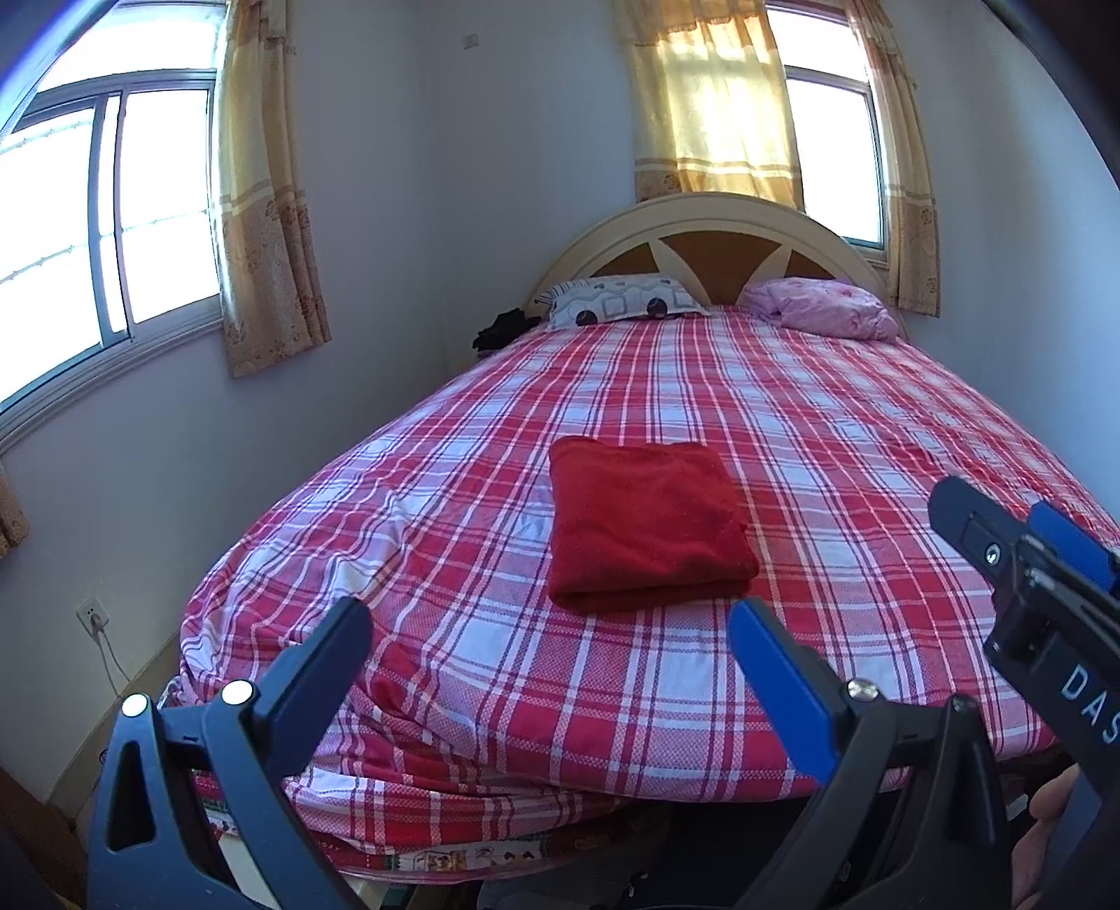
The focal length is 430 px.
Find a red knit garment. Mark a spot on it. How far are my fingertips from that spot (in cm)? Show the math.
Where the fingertips would meet: at (546, 589), depth ≈ 13.1 cm
Red knit garment: at (647, 526), depth ≈ 40.2 cm
Forward = object depth − fingertip depth = 40.2 − 13.1 = 27.1 cm
Right of the fingertips ≈ 9.6 cm
Down from the fingertips ≈ 1.1 cm
Distance = √(forward² + right² + down²) = √(27.1² + 9.6² + 1.1²) = 28.8 cm
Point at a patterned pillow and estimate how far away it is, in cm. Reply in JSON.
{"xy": [585, 302], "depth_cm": 155.1}
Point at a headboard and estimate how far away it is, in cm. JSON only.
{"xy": [717, 241], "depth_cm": 168.7}
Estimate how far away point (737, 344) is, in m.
1.180
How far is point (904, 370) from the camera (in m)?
0.953
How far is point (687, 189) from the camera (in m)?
1.640
